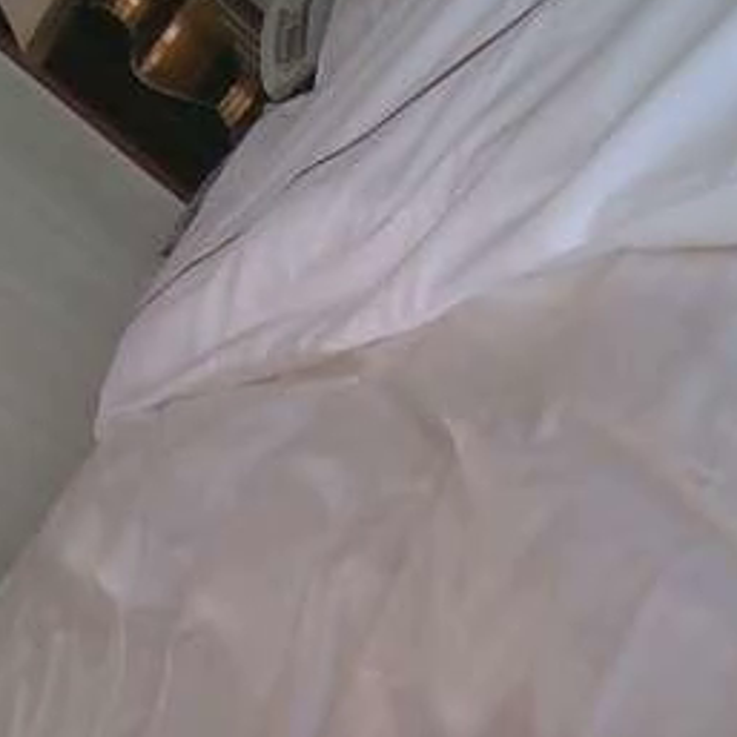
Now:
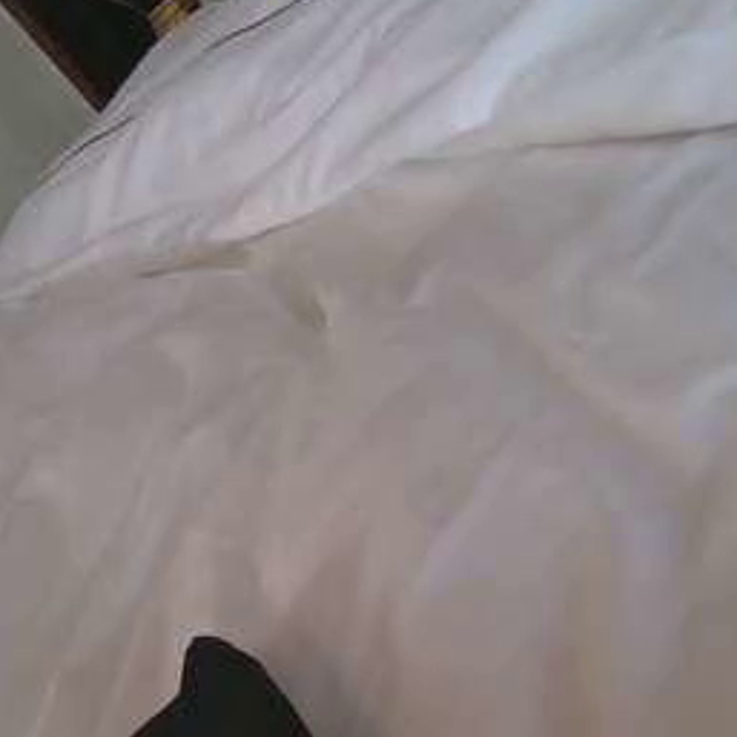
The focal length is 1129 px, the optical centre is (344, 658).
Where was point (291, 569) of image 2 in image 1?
[465, 706]
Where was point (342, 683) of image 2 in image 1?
out of view
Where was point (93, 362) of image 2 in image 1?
[232, 486]
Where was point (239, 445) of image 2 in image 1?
[392, 576]
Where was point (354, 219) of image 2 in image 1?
[463, 332]
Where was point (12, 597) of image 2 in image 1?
[198, 730]
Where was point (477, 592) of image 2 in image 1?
[649, 732]
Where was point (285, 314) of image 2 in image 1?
[412, 434]
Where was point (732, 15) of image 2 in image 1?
out of view
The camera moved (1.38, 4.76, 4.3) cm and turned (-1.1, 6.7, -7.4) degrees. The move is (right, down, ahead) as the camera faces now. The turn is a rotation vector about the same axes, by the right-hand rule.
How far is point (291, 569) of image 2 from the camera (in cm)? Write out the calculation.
In image 1: (465, 706)
Lens distortion: small
Without the rotation = (465, 706) rotated by (1.1, -6.7, 7.4) degrees = (327, 691)
Disparity in y = 691 − 569 = 122 px
Pixels from centre = 691 − 658 = 33 px
Depth = (focal length × move down − pixels from centre × move ahead) ÷ disparity = (1129 × 4.76 − 33 × 4.3) ÷ 122 = (5374.04 − 141.9) ÷ 122 = 5232.14 ÷ 122 = 42.9 cm
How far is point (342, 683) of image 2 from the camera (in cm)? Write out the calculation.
In image 1: out of view, so can't triangulate
Depth by eye ≈ 36.9 cm
